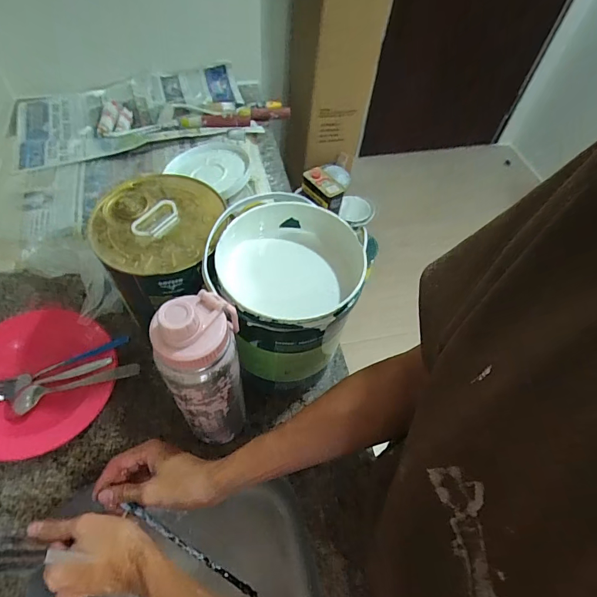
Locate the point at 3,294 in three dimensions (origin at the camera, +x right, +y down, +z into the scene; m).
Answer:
(-0.486, -0.005, 0.628)

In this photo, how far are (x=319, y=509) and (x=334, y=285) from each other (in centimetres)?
27.7

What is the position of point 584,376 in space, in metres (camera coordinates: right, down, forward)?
(0.142, 0.039, 0.198)

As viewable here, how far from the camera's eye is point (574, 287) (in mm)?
214

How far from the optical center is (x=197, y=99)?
989 mm

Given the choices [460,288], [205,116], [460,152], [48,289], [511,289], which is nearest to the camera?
[511,289]

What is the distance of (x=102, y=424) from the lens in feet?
1.697

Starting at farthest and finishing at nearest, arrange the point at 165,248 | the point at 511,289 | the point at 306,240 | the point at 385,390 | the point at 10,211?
1. the point at 10,211
2. the point at 306,240
3. the point at 165,248
4. the point at 385,390
5. the point at 511,289

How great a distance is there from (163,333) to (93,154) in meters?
0.654

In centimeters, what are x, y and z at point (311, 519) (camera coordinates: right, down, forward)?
(1.6, 27.4, 46.4)

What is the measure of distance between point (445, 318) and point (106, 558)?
37.6 centimetres

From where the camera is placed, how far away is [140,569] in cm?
32.9

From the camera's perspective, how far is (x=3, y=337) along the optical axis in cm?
54.7

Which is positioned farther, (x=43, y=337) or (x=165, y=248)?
(x=43, y=337)

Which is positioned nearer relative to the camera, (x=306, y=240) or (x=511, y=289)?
(x=511, y=289)

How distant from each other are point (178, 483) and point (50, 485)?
0.692ft

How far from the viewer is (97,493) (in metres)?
0.401

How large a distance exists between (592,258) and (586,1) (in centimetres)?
231.0

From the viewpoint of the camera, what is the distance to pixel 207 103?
964 mm

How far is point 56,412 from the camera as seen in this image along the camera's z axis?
498 millimetres

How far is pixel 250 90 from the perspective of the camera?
1.049m

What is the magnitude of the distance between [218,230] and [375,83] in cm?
151.2

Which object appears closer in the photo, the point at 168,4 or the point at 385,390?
the point at 385,390
